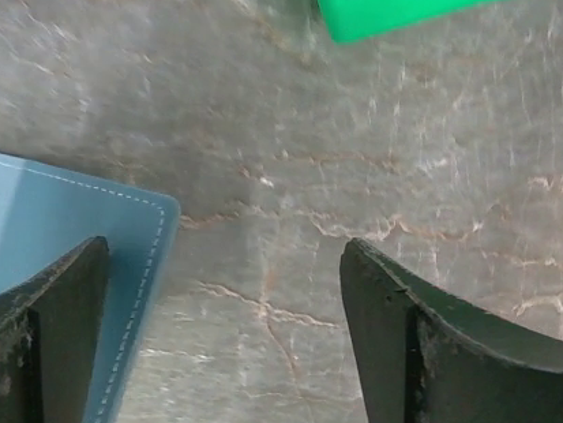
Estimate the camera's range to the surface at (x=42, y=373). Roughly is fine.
I'd estimate 4 in.
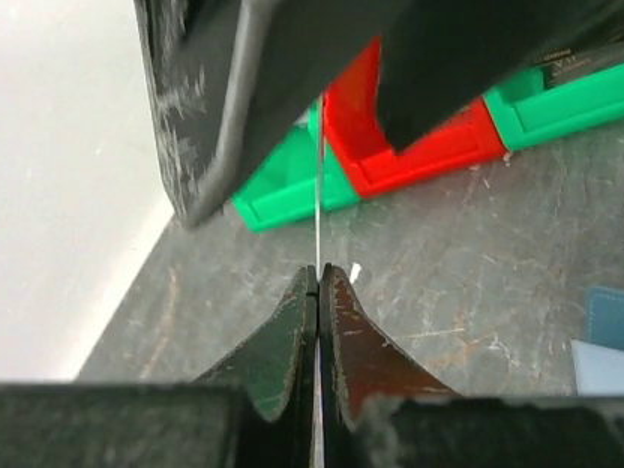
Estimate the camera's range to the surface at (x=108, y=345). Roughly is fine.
I'd estimate 27 in.
